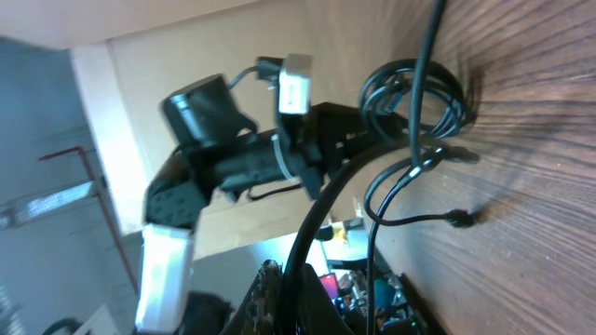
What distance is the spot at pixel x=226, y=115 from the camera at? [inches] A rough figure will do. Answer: 12 inches.
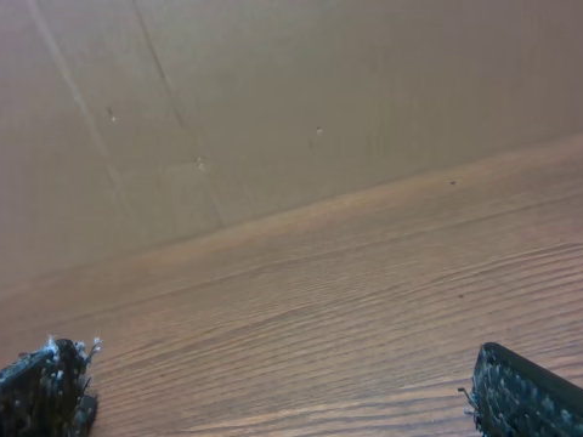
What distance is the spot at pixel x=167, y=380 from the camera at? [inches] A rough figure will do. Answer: 15 inches.
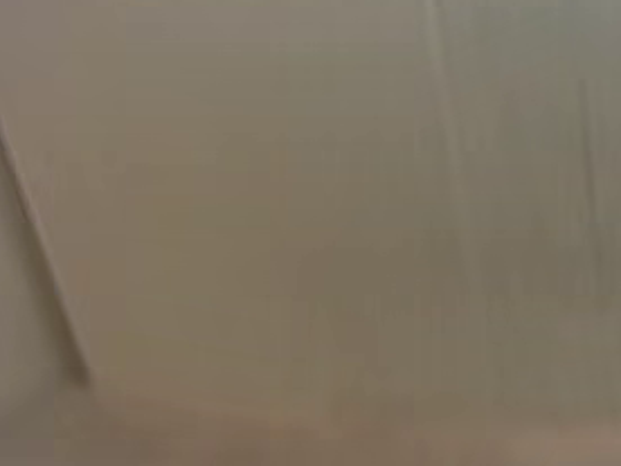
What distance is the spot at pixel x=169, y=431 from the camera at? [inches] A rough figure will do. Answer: 40 inches.
